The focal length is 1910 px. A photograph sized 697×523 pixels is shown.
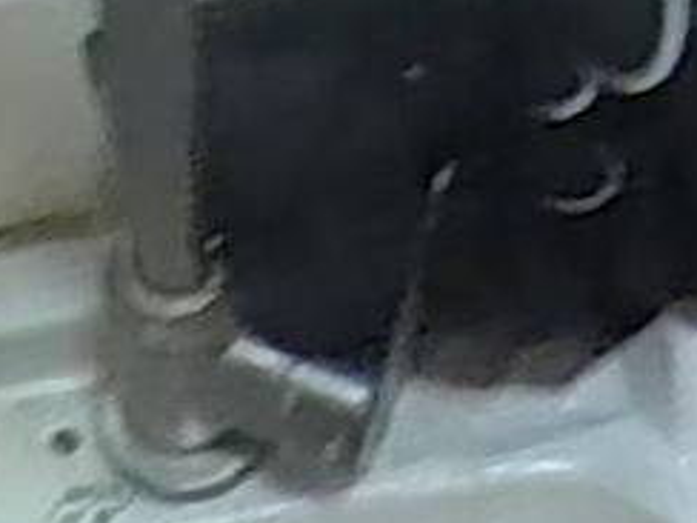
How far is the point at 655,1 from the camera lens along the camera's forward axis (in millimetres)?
526

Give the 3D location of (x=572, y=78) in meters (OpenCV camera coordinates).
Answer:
(0.062, -0.050, 0.532)

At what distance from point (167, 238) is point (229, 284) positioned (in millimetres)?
54

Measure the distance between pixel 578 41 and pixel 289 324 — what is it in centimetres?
11.5

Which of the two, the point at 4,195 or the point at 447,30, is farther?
the point at 4,195

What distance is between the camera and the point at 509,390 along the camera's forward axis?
0.64m

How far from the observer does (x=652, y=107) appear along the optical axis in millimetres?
556

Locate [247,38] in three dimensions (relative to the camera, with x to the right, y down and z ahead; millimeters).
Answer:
(-29, -64, 548)

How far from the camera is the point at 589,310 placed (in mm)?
570

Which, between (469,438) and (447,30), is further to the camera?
(469,438)

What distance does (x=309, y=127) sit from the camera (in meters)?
0.55

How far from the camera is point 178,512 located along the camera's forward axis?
0.61m

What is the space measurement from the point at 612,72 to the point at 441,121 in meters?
0.05

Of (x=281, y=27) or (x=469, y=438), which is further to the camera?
(x=469, y=438)

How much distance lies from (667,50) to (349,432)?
0.14 meters

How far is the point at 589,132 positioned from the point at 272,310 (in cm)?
10.4

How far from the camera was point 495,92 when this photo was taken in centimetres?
53.9

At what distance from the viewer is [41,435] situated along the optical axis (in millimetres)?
617

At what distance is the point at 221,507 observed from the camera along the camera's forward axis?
0.61 meters

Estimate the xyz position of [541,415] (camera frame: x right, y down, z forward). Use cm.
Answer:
(6.4, 5.2, 63.9)

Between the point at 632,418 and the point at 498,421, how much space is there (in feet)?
0.14
